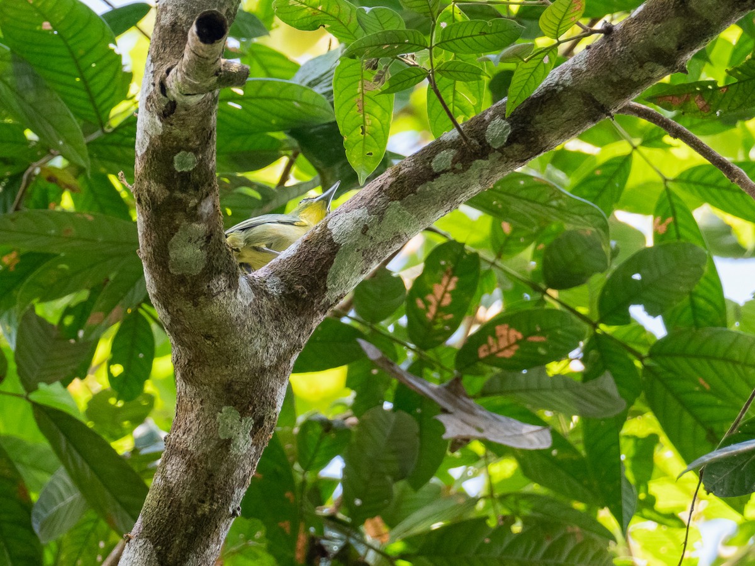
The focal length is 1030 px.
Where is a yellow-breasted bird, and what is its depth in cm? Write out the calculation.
Location: (275, 231)
Endpoints: (233, 253), (339, 184)
Apparent span = √((339 - 233)² + (253 - 184)²) = 126 px
Physical span ≈ 11.3 cm
Depth = focal length × physical span / apparent span = 1030 × 11.3 / 126 = 92.4 cm
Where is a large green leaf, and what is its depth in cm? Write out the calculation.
Location: (539, 204)
Endpoints: (472, 197), (607, 219)
Apparent span = √((607 - 472)² + (219 - 197)²) = 137 px
Physical span ≈ 12.1 cm
Depth = focal length × physical span / apparent span = 1030 × 12.1 / 137 = 91.0 cm
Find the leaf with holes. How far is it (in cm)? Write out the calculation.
Location: (522, 340)
Endpoints: (457, 354), (584, 327)
Apparent span = √((584 - 457)² + (354 - 327)²) = 130 px
Physical span ≈ 12.1 cm
Depth = focal length × physical span / apparent span = 1030 × 12.1 / 130 = 95.9 cm
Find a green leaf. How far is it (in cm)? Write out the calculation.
Location: (559, 392)
Endpoints: (484, 385), (625, 403)
Apparent span = √((625 - 484)² + (403 - 385)²) = 142 px
Physical span ≈ 12.6 cm
Depth = focal length × physical span / apparent span = 1030 × 12.6 / 142 = 91.4 cm
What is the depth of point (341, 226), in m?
0.743
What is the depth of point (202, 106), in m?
0.617
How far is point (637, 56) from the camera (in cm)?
71.4
